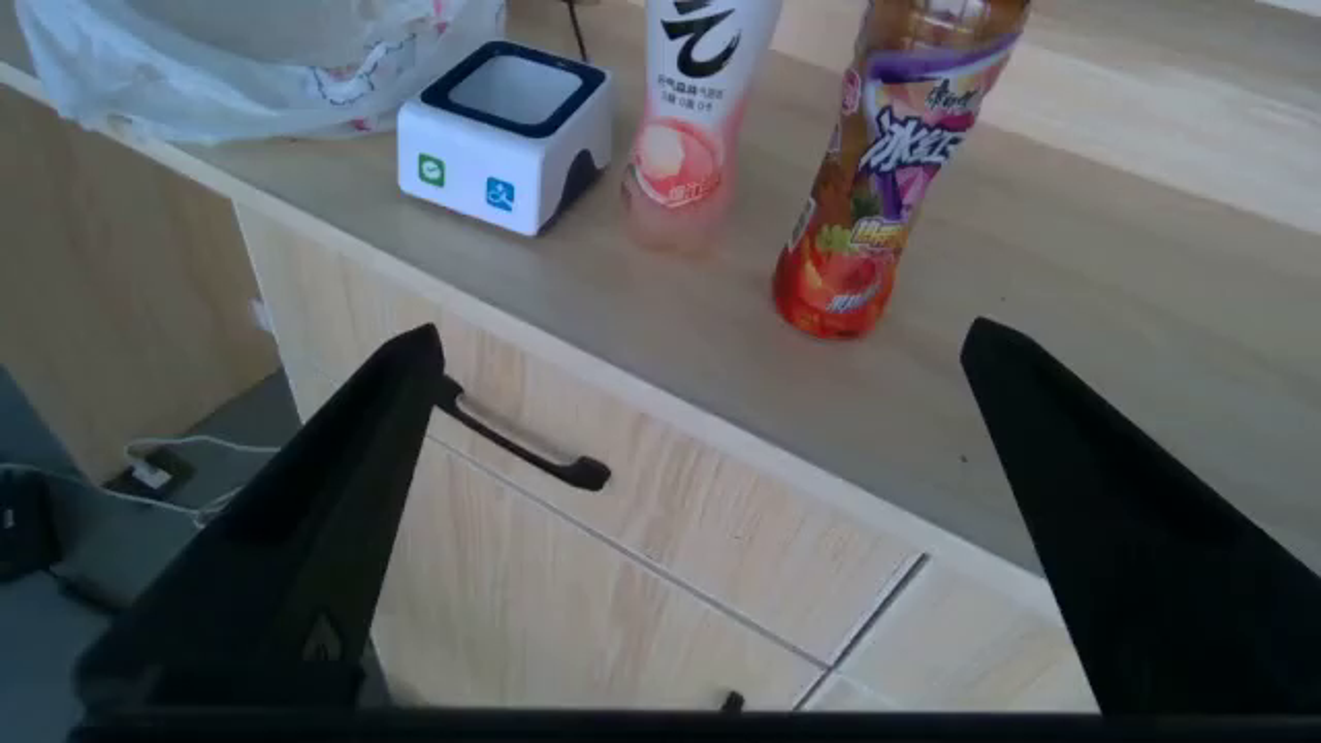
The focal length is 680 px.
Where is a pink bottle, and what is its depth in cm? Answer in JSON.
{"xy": [709, 34], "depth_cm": 30.7}
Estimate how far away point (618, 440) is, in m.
0.36
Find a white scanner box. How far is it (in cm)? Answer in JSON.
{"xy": [506, 143], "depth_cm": 35.8}
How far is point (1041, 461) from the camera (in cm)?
9.9
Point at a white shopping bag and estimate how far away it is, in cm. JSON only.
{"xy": [217, 71], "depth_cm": 42.5}
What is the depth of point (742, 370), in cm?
35.3
